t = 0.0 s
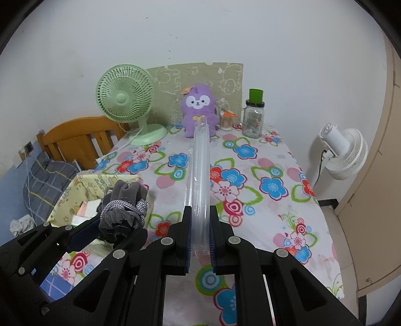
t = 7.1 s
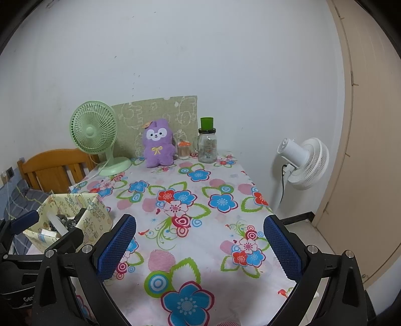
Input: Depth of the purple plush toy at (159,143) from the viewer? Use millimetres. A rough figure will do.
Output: 618
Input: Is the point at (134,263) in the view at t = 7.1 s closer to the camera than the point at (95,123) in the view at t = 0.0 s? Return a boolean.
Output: true
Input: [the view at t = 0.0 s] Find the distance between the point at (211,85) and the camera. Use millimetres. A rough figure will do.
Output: 581
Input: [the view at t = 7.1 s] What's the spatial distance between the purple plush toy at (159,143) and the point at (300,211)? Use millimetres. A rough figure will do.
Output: 1213
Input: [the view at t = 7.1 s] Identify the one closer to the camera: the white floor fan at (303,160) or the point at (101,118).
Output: point at (101,118)
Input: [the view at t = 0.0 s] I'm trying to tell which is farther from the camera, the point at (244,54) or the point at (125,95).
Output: point at (244,54)
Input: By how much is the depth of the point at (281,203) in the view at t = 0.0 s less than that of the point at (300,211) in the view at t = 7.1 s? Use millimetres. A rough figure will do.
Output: 760
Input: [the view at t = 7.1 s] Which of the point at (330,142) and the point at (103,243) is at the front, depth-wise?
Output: point at (103,243)
